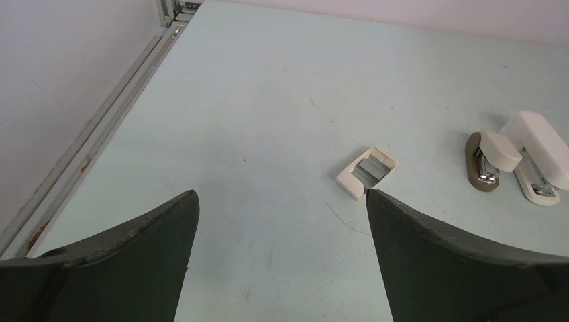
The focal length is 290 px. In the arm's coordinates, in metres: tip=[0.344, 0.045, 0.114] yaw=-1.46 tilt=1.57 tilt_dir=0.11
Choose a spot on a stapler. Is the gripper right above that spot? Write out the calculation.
Stapler: pixel (542, 169)
Where the gripper would land: (276, 267)
Offset right in the picture ≈ 0.255 m
Offset up in the picture ≈ 0.087 m
Picture right, in the arm's axes = (cos(yaw), sin(yaw)) = (cos(-1.46), sin(-1.46)) = (0.111, -0.994)
Picture up, in the arm's axes = (-sin(yaw), cos(yaw)) = (0.994, 0.111)
Move = offset right · picture right + offset up · picture up = 0.255 · (0.111, -0.994) + 0.087 · (0.994, 0.111) = (0.115, -0.244) m
Target = tip + move = (0.344, 0.045) + (0.115, -0.244) = (0.459, -0.199) m
Distance to move = √(0.115² + (-0.244)²) = 0.270 m
Lined up (within 0.02 m)? 0.270 ≥ 0.02, so no
